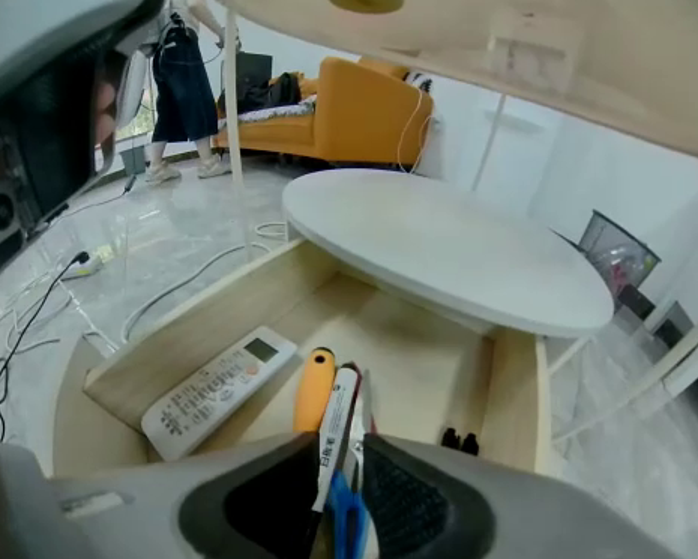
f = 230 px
Find the drawer. Give the pixel, then the depth in cm. (Use "n/a" if it's out of view.)
Answer: (517, 398), 13 centimetres
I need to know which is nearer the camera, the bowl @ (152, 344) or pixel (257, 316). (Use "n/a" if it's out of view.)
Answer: n/a
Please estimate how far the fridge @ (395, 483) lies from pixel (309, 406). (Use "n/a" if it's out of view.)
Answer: n/a
